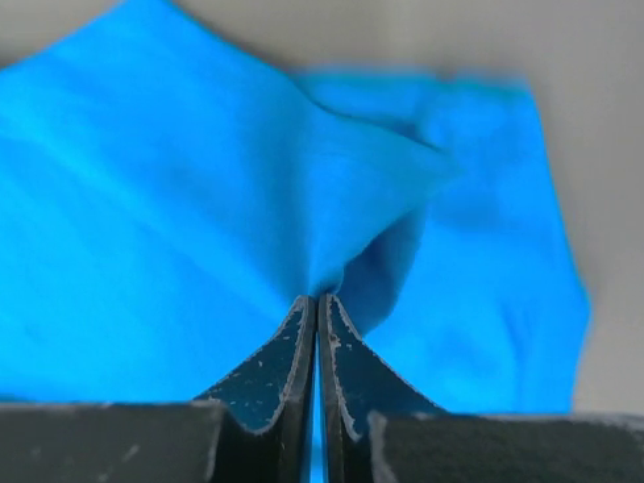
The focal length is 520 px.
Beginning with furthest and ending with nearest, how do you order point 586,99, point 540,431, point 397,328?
1. point 397,328
2. point 586,99
3. point 540,431

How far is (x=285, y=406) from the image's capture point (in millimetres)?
75

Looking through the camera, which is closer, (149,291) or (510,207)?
(510,207)

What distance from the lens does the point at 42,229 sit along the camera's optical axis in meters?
0.247

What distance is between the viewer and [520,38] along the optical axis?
0.194 metres

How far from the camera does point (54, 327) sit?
0.259 meters

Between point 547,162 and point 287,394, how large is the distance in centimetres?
16.2

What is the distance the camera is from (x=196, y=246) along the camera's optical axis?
0.230m

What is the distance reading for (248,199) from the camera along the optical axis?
216 mm

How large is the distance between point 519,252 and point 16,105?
0.721ft

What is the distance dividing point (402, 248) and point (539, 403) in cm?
9.4

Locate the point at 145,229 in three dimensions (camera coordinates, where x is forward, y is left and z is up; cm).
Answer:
(23.5, 8.0, 0.5)

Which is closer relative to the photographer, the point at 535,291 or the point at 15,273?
the point at 535,291

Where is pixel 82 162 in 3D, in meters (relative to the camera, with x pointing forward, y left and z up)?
(0.225, 0.105, 0.035)

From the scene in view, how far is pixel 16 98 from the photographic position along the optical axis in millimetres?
217

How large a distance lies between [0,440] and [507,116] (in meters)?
0.198

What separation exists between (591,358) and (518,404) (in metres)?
0.037

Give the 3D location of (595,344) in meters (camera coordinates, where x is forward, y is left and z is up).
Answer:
(0.219, -0.118, -0.044)

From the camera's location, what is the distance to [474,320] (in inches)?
8.72

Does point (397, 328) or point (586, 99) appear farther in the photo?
point (397, 328)

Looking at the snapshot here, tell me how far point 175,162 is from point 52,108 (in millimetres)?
56

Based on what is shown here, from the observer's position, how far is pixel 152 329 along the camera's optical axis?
25.3cm

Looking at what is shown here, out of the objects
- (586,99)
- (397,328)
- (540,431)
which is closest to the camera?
(540,431)
